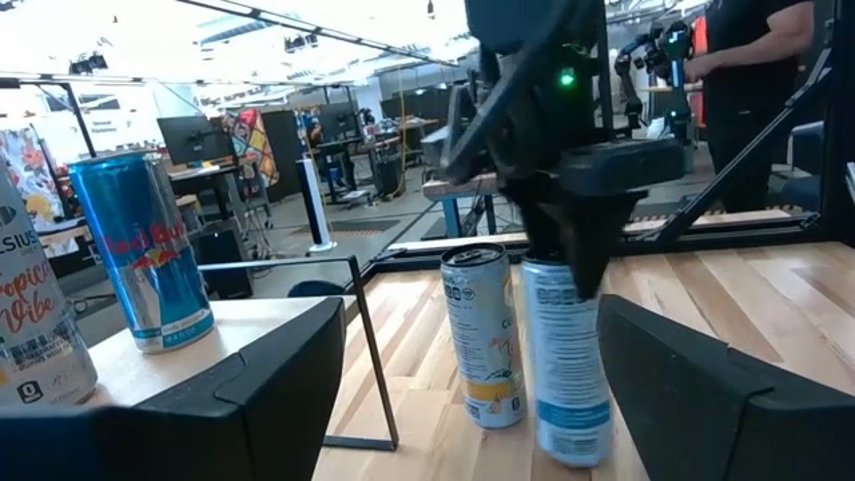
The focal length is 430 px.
[request] Would a 4 cm advance of the TCP along its approach vector fall short of the slim can at (x=48, y=376)? (Y/N)
[reply] Y
[request] Need the vertical delta between the gripper's pointing axis and the slim can at (x=48, y=376) in end-effector coordinates. I need it in centimetres.
[reply] down: 9.4 cm
[request] Relative to my fingertips, how far to the side is the slim can at (x=48, y=376)? I need it in centimetres.
[reply] left: 22.2 cm
